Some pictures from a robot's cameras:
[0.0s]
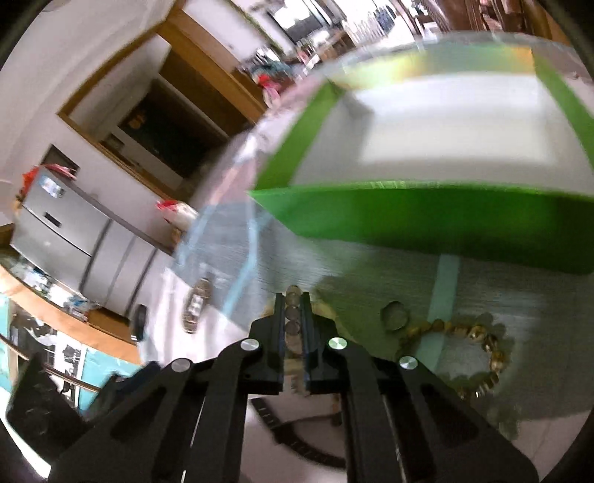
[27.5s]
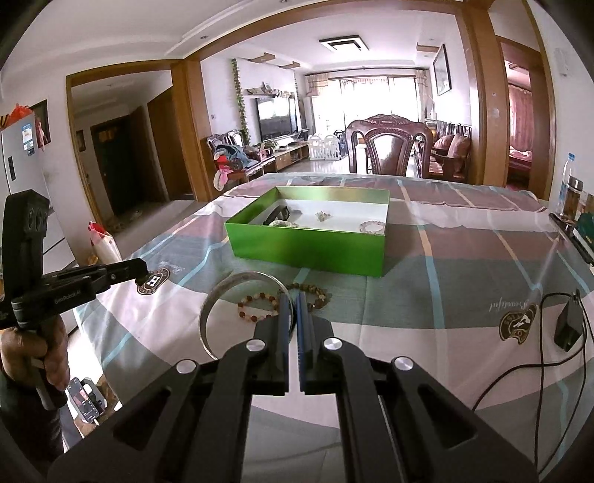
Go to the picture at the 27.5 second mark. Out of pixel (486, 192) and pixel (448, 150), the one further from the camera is pixel (448, 150).
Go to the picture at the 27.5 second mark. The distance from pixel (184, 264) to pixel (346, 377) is 44 centimeters.
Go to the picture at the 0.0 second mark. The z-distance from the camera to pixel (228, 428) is 4 centimeters.
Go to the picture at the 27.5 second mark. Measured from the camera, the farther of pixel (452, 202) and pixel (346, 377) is pixel (452, 202).
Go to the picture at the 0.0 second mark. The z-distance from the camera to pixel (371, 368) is 6 centimeters.
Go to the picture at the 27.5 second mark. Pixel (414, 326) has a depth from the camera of 24 centimeters.
